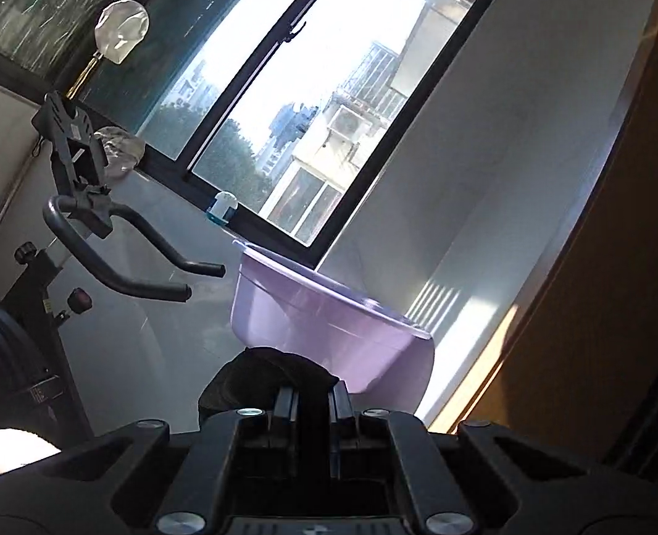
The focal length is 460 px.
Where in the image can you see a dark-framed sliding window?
(300, 76)

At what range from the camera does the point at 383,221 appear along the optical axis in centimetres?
119.3

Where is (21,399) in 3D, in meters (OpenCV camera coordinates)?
(-0.656, 0.278, 0.800)

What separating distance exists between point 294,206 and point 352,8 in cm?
66.8

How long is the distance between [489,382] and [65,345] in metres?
1.081

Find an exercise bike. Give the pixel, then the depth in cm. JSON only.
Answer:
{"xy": [35, 285], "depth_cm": 82.6}

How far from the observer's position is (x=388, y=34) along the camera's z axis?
131.1cm

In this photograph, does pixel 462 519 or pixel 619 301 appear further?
pixel 619 301

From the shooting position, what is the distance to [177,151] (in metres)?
1.288

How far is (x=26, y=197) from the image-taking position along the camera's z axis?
1096mm

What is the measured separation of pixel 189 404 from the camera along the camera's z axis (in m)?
1.162

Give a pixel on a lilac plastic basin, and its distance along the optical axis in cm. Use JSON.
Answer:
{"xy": [312, 317], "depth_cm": 77.8}

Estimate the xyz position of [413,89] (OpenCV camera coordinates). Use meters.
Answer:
(0.256, -0.532, 1.303)

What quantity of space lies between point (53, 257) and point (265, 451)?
919 millimetres

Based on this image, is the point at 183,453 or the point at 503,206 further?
the point at 503,206

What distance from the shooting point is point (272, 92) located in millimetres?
1302

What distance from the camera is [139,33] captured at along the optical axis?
43.82 inches

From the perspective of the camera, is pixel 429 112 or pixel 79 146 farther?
pixel 429 112

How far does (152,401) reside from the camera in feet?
3.775

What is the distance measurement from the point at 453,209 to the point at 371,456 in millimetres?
1161
